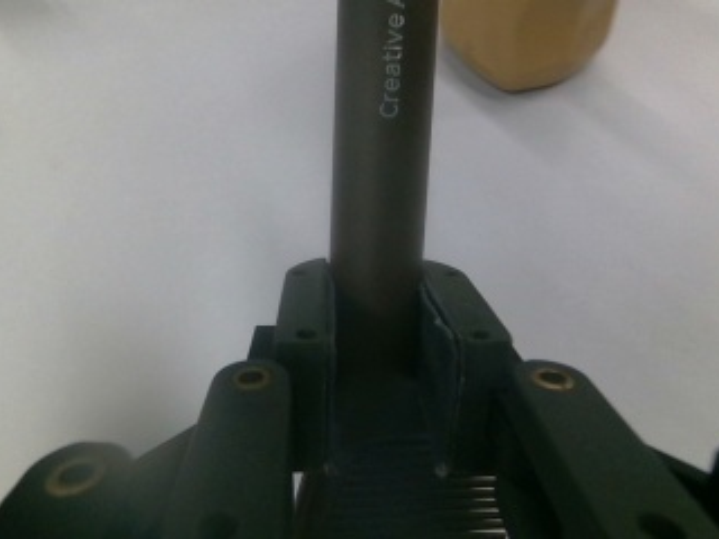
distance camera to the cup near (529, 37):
22.2 cm.
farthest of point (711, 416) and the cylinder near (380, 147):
Point (711, 416).
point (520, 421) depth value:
6.5 cm.
